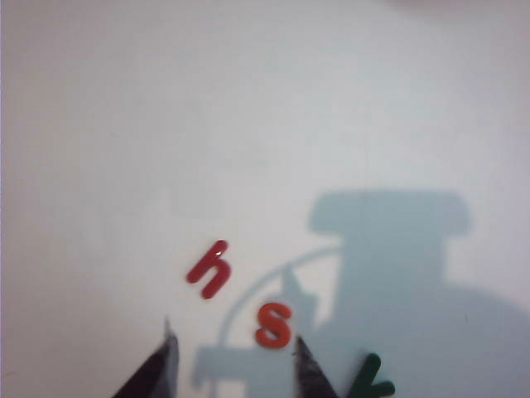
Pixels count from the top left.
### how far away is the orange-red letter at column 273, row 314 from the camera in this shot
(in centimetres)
Looks like 21.8 cm.

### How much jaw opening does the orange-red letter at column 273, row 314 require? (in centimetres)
Approximately 1.6 cm.

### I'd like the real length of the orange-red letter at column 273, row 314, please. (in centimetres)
Roughly 2.4 cm.

